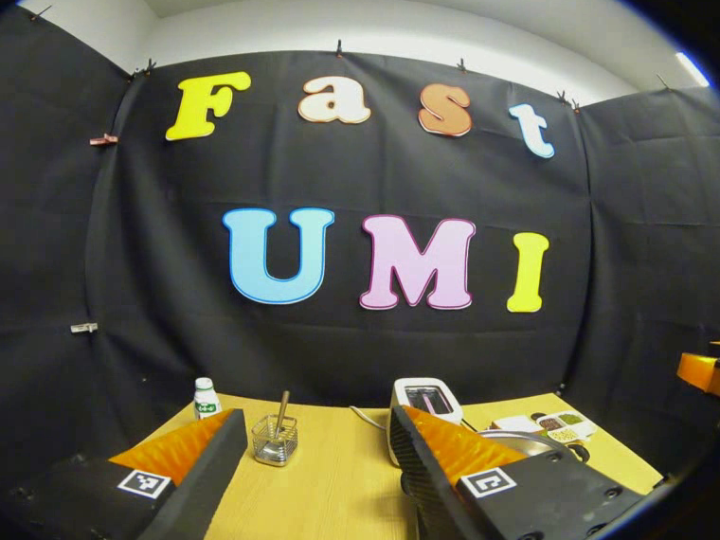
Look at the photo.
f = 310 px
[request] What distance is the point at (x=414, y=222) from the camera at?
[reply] Looking through the camera, the point at (x=414, y=222) is about 37.2 inches away.
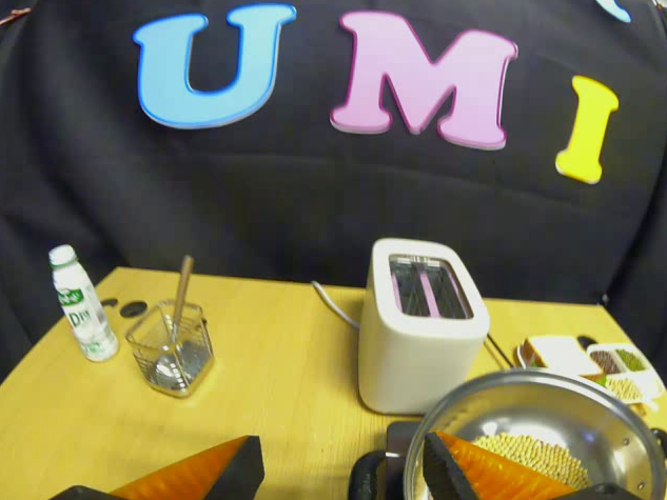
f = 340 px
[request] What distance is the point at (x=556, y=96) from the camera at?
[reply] Looking through the camera, the point at (x=556, y=96) is about 22.4 inches away.
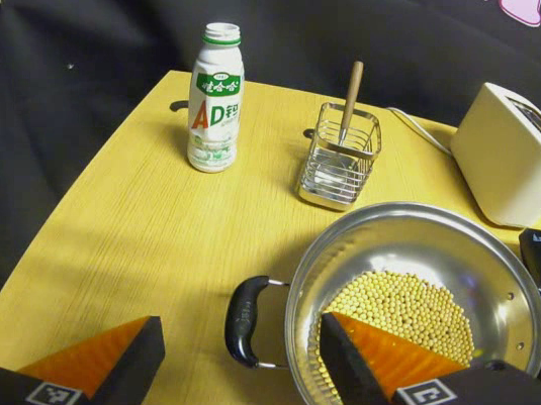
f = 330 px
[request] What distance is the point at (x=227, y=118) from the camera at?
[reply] Looking through the camera, the point at (x=227, y=118) is about 13.8 inches away.
